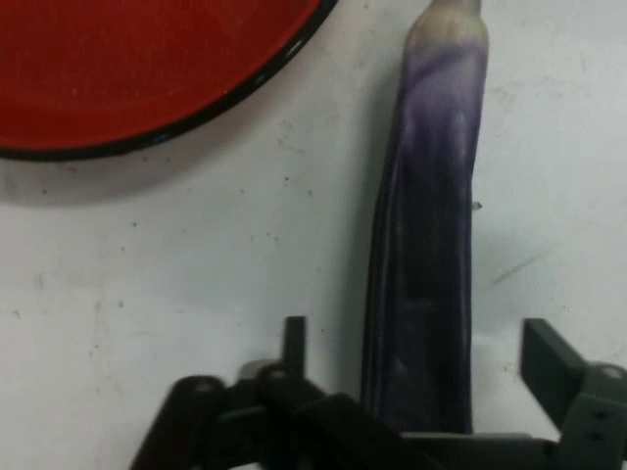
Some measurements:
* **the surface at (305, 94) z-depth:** 236 mm
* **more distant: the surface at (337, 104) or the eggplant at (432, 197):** the surface at (337, 104)
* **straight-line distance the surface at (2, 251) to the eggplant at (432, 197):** 176 mm
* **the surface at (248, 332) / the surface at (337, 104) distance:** 96 mm
